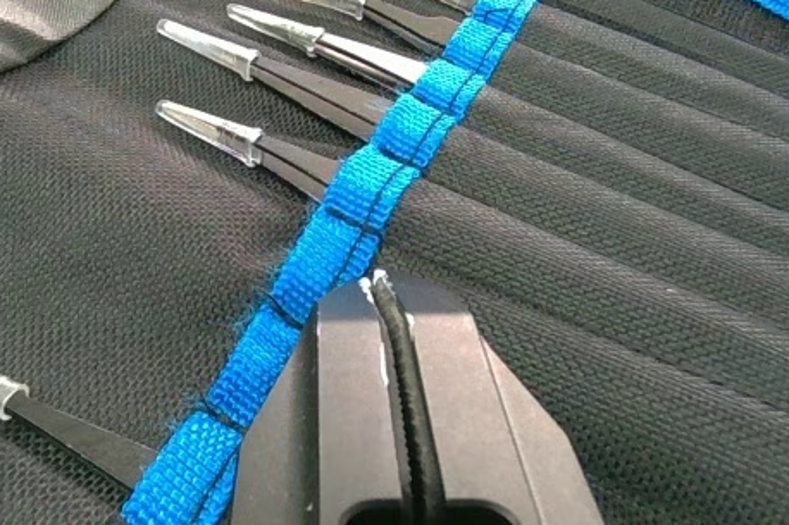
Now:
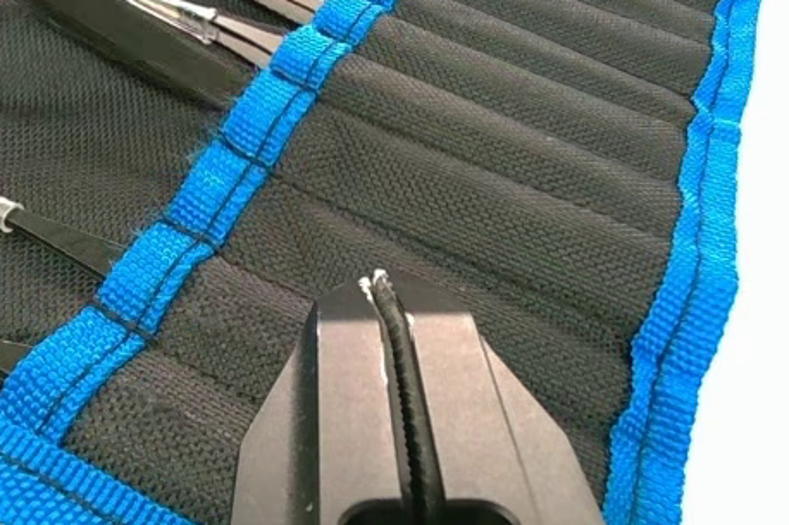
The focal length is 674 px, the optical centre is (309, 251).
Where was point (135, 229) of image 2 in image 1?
[169, 420]
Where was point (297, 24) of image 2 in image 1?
[354, 139]
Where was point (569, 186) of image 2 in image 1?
[694, 361]
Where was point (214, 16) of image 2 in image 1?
[259, 137]
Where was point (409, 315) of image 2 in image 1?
on the gripper
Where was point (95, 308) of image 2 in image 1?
out of view
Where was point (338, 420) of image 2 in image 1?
on the gripper
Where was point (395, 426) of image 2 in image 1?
on the gripper
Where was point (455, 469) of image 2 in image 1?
on the gripper
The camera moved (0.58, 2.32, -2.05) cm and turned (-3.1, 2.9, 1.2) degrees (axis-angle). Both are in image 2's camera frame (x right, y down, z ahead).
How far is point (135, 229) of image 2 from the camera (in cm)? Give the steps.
Match in image 1: (169, 420)
Lens distortion: small
Without the rotation = (169, 420) rotated by (3.1, -2.9, -1.2) degrees = (138, 387)
Parallax in y = 387 - 229 = 158 px
Pixels from centre = 387 - 251 = 136 px
Depth = (focal length · move down - pixels from centre · move ahead) / parallax = (674 · 2.32 - 136 · (-2.05)) / 158 = (1563.68 - (-278.8)) / 158 = 1842.48 / 158 = 11.7 cm
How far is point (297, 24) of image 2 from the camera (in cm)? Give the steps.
Match in image 1: (354, 139)
Lens distortion: small
Without the rotation = (354, 139) rotated by (3.1, -2.9, -1.2) degrees = (317, 101)
Parallax in y = 101 - 24 = 77 px
Pixels from centre = 101 - 251 = -150 px
Depth = (focal length · move down - pixels from centre · move ahead) / parallax = (674 · 2.32 - (-150) · (-2.05)) / 77 = (1563.68 - 307.5) / 77 = 1256.18 / 77 = 16.3 cm
